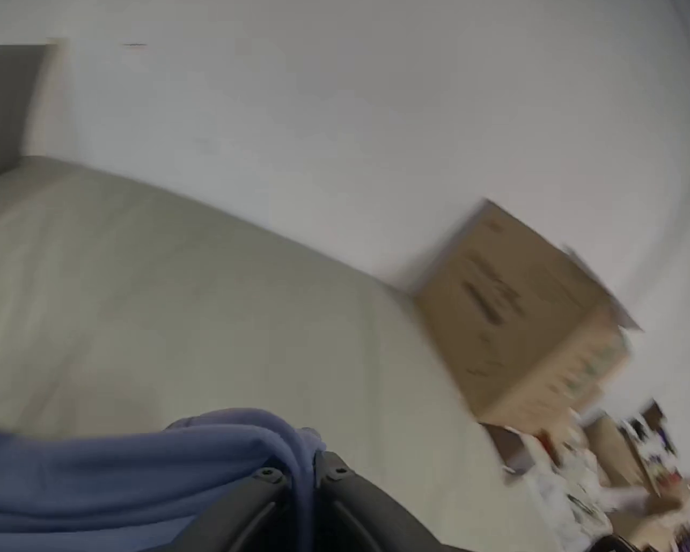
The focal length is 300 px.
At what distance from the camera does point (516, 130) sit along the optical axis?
0.928 m

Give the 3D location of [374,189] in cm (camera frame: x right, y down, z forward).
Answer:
(9.8, -28.2, 97.3)

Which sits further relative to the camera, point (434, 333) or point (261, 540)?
point (434, 333)

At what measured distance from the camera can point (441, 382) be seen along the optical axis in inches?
31.10

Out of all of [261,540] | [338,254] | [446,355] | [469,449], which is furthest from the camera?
[338,254]

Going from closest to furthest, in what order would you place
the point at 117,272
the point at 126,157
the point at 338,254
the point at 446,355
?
the point at 117,272 < the point at 126,157 < the point at 446,355 < the point at 338,254

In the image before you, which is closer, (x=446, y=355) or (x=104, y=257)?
(x=104, y=257)

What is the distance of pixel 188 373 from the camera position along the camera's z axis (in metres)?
0.369

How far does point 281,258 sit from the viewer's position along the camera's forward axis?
82.8 centimetres

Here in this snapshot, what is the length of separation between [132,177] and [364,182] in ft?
2.344

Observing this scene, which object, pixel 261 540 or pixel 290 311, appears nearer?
pixel 261 540

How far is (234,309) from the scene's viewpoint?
54.3 cm

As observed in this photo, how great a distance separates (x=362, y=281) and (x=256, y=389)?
2.176 ft

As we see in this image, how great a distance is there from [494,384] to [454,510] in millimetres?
404

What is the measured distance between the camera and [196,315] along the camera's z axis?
1.538ft

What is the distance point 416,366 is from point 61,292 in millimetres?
798

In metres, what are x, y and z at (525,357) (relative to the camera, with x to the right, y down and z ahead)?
(0.486, 0.191, 0.709)

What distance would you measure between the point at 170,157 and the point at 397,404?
889mm

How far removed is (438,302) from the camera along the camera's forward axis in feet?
3.547

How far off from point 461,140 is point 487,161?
0.453ft

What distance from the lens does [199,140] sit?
2.505 ft

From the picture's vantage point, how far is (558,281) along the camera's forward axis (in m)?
0.713

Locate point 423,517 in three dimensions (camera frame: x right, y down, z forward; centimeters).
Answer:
(14.3, 38.1, 38.0)
